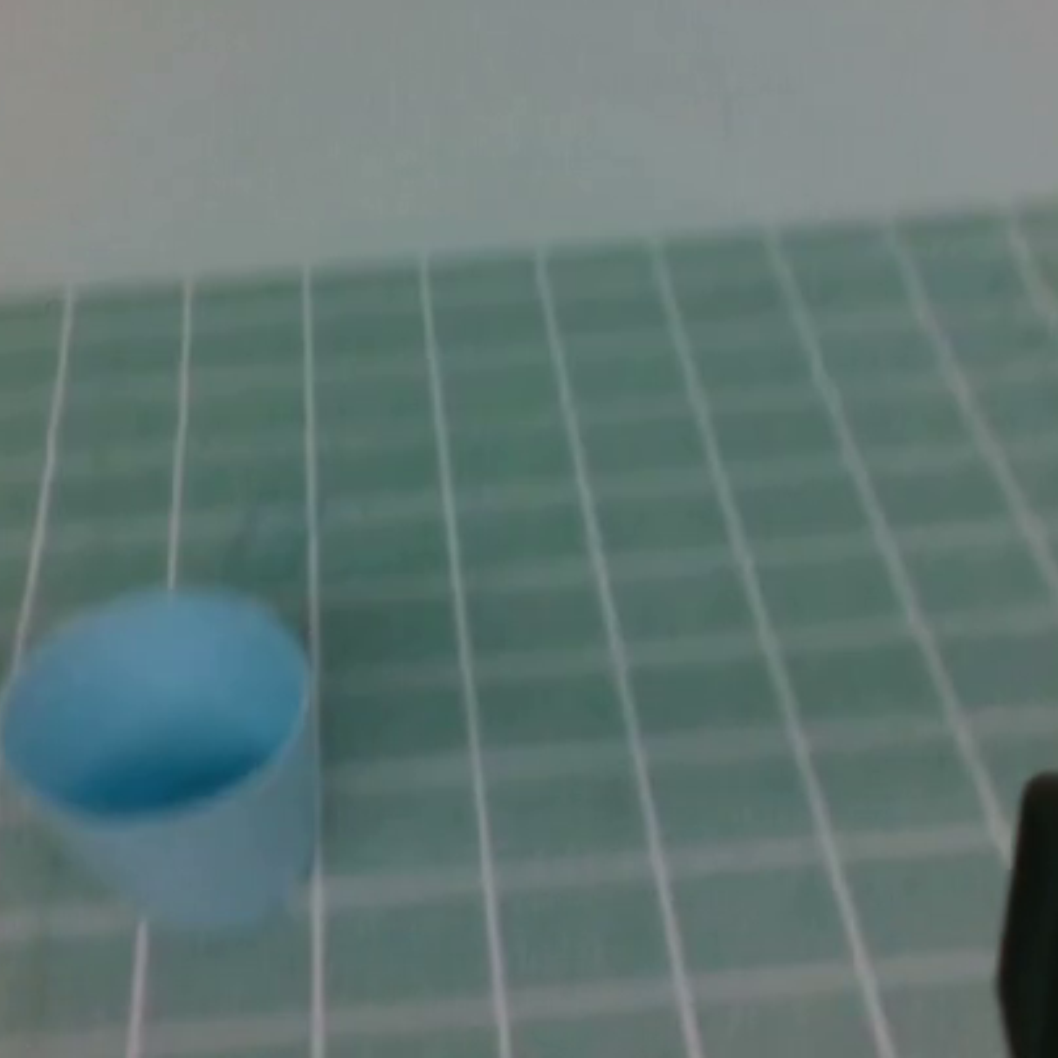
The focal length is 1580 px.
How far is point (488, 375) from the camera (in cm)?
60.9
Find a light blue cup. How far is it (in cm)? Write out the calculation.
Location: (155, 731)
Edges: (158, 593), (158, 923)
Apparent size = 923 − 593 = 330 px
Real size ≈ 9.5 cm
Distance from the camera = focal length × real size ÷ apparent size = 1580 × 9.5 ÷ 330 = 45.5 cm
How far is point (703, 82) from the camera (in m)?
0.615
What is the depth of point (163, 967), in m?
0.434
